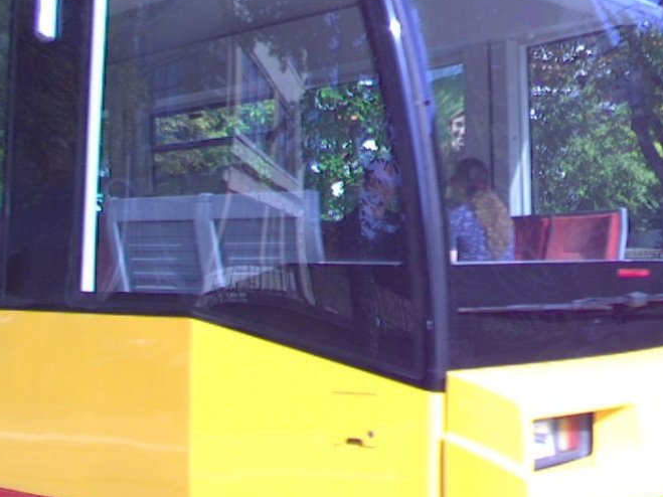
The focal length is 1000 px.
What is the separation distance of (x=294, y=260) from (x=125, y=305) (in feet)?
3.14

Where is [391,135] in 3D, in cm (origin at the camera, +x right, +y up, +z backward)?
(16, 29, -269)

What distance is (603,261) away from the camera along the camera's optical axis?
2253 mm

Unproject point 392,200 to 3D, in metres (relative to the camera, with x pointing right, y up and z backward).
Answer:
(0.17, 0.13, -2.81)

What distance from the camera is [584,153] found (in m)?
4.75

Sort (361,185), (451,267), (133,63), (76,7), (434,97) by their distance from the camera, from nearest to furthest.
(434,97) < (451,267) < (361,185) < (76,7) < (133,63)

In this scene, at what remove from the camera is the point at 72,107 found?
27.4 feet

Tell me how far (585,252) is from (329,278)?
2.89 feet

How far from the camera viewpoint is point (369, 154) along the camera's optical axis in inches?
109

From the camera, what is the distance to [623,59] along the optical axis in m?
4.65

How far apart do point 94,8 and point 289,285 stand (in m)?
3.54

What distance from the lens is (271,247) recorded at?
2.96 m

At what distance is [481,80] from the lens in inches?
95.3

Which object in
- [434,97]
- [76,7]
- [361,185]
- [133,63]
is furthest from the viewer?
[133,63]

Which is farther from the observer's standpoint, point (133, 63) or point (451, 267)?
point (133, 63)

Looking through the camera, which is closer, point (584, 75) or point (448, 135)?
point (448, 135)

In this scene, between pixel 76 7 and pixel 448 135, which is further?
pixel 76 7

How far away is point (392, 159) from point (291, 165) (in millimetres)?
478

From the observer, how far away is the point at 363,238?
290 centimetres

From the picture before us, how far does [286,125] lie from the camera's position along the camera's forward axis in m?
2.97

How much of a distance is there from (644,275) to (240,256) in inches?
46.2

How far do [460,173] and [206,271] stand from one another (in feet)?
5.24

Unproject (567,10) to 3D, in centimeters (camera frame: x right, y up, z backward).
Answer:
(113, 111, -469)
